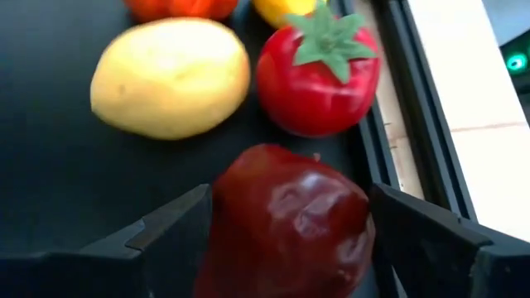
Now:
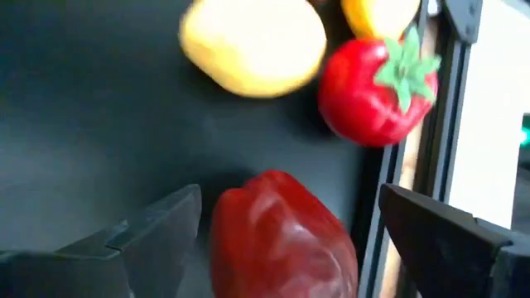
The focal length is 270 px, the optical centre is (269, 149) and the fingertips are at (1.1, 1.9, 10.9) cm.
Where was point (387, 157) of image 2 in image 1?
[368, 137]
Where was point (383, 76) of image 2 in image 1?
[305, 55]
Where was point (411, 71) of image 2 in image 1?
[335, 38]
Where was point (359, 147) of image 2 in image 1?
[334, 139]
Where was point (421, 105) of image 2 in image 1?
[368, 67]
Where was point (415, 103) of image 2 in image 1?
[358, 69]
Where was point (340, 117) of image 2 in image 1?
[289, 117]
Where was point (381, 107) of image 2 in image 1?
[322, 87]
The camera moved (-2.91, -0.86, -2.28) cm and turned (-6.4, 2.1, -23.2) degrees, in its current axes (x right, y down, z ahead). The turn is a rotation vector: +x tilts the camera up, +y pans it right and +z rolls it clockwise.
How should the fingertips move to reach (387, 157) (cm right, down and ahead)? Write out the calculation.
In image 1: (368, 137)
Lens distortion: small
Corrected for the turn = (368, 137) rotated by (6.4, -2.1, 23.2) degrees = (360, 146)
Disparity in x = 360 - 387 = -27 px
Pixels from centre = 360 - 269 = 91 px
Depth = (focal length * move right - pixels from centre * move ahead) / disparity = (270 * (-2.91) - 91 * (-2.28)) / (-27) = (-785.7 - (-207.48)) / (-27) = -578.22 / (-27) = 21.4 cm
Right of the camera = (x - centre x) * depth / focal length = (387 - 269) * 21.4 / 270 = 9.4 cm
Down from the camera = (y - centre y) * depth / focal length = (157 - 149) * 21.4 / 270 = 0.6 cm
From the fingertips = (right, down, depth) - fingertips = (9.4, 0.6, 21.4) - (1.1, 1.9, 10.9) = (8.3, -1.3, 10.5) cm
If I closed now, would that point be between the fingertips? no
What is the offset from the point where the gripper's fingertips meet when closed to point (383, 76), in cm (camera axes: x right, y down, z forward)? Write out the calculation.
In image 1: (305, 55)
Lens distortion: small
Corrected for the turn = (305, 55) rotated by (6.4, -2.1, 23.2) degrees = (338, 42)
Disparity in x = 338 - 383 = -45 px
Pixels from centre = 338 - 269 = 69 px
Depth = (focal length * move right - pixels from centre * move ahead) / disparity = (270 * (-2.91) - 69 * (-2.28)) / (-45) = (-785.7 - (-157.32)) / (-45) = -628.38 / (-45) = 14.0 cm
Right of the camera = (x - centre x) * depth / focal length = (383 - 269) * 14.0 / 270 = 5.9 cm
Down from the camera = (y - centre y) * depth / focal length = (76 - 149) * 14.0 / 270 = -3.8 cm
From the fingertips = (right, down, depth) - fingertips = (5.9, -3.8, 14.0) - (1.1, 1.9, 10.9) = (4.8, -5.7, 3.1) cm
If I closed now, would that point be between the fingertips? no
